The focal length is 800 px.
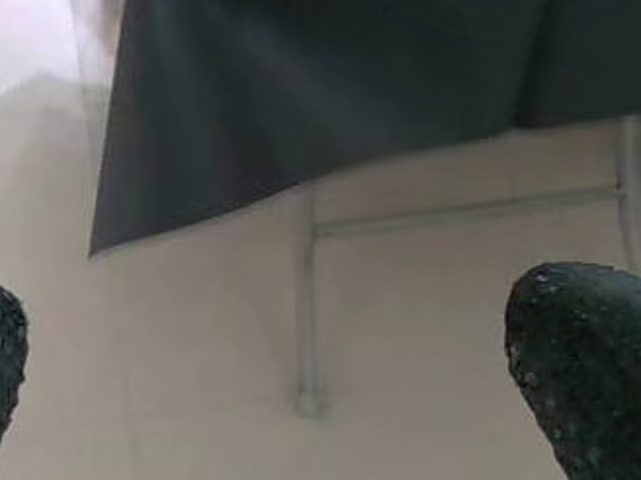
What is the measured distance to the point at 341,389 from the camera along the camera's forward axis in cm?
93.6

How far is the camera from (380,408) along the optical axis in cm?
92.8

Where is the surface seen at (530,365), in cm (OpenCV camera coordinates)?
(2.5, 1.5, 10.0)

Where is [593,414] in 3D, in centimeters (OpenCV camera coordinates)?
(2.8, 1.8, 8.8)

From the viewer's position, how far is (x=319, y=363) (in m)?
0.953

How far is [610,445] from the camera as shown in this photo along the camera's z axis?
0.278 ft

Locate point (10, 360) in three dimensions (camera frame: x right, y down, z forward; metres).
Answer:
(-0.037, 0.015, 0.092)

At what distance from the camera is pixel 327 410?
36.22 inches

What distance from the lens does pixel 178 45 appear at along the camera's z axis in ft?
0.947

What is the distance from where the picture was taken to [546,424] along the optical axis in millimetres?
99

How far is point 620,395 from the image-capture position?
0.083m

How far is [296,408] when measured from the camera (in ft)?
3.009
